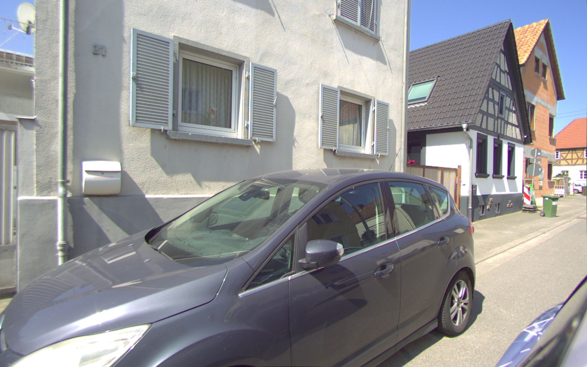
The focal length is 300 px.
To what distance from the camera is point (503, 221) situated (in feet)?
36.0

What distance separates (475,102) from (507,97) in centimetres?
369

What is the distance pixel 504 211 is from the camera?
12748 mm

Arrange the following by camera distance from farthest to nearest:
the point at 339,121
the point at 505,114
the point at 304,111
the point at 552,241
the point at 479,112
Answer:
the point at 505,114 → the point at 479,112 → the point at 552,241 → the point at 339,121 → the point at 304,111

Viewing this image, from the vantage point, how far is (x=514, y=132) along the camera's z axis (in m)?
13.5

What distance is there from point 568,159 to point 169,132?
196ft

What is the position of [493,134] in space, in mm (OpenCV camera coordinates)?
(8047, -1715, 11985)

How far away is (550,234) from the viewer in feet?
29.0

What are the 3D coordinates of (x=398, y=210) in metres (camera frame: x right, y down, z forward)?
(1.21, 0.32, 3.38)

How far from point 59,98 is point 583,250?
9874 millimetres

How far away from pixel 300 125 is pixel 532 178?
57.4ft

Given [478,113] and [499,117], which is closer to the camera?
[478,113]

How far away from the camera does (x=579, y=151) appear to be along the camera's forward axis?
44243 millimetres

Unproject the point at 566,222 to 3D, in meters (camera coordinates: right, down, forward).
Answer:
(10.07, 1.49, 11.05)

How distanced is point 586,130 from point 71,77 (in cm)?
6252

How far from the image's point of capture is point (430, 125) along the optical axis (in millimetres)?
11531

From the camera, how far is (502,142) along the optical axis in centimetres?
1278

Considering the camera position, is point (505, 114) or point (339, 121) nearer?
point (339, 121)

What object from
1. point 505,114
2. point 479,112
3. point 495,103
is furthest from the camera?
point 505,114

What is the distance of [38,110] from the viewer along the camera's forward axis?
3.34 m

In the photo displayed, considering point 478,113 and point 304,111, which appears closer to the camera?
point 304,111

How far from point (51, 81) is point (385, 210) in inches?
158

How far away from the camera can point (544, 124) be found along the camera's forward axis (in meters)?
18.3
